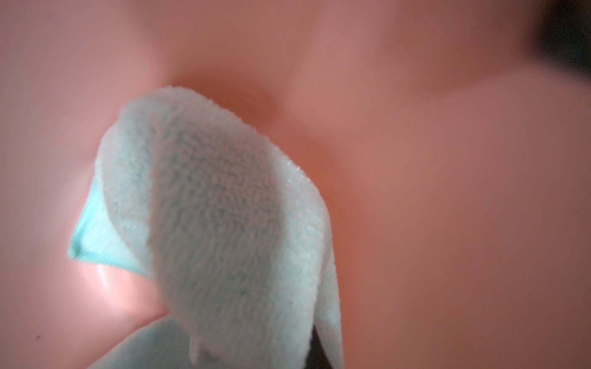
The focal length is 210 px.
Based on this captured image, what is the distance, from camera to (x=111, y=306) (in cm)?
14.4

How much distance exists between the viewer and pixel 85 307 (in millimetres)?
133

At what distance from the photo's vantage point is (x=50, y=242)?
0.111 meters

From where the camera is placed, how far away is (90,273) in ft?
0.431

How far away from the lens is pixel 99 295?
0.138 metres

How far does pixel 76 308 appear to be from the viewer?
0.424 ft
